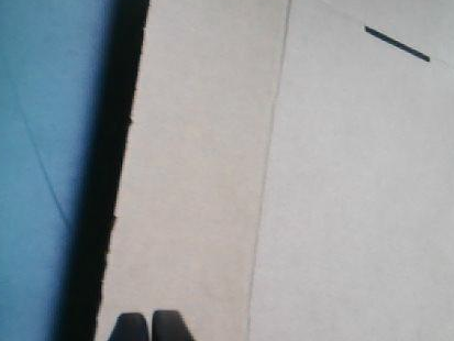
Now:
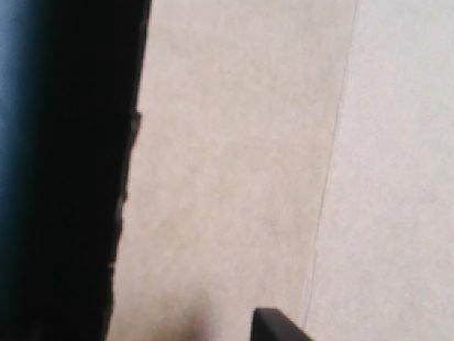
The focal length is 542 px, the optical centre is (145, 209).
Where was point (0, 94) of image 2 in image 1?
[70, 209]
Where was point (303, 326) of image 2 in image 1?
out of view
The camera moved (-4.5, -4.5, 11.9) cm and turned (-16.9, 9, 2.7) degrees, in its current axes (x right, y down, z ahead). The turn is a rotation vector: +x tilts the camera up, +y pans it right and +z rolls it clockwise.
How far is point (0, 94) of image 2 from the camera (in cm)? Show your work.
Same point in image 1: (70, 209)
Lens distortion: small
Corrected for the turn = (70, 209) rotated by (16.9, -9, -2.7) degrees = (-29, 47)
Shift in y = 47 − 94 = -47 px
Pixels from centre = 47 − 209 = -162 px
Depth = (focal length × move down − pixels from centre × move ahead) / shift = (542 × (-4.5) − (-162) × 11.9) / (-47) = (-2439 − (-1927.8)) / (-47) = -511.2 / (-47) = 10.9 cm
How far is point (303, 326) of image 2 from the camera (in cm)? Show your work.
Same point in image 1: out of view, so can't triangulate
Depth by eye ≈ 18.5 cm
